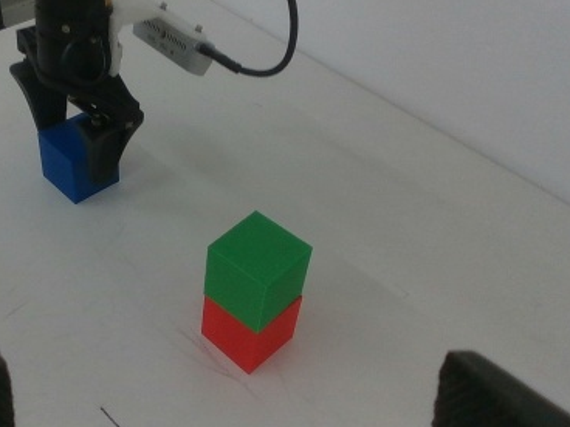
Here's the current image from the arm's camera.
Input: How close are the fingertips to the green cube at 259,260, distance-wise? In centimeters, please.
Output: roughly 33.9 centimetres
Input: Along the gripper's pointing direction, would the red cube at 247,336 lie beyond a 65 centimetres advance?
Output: no
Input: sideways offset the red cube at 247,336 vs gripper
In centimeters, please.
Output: right by 3.1 centimetres
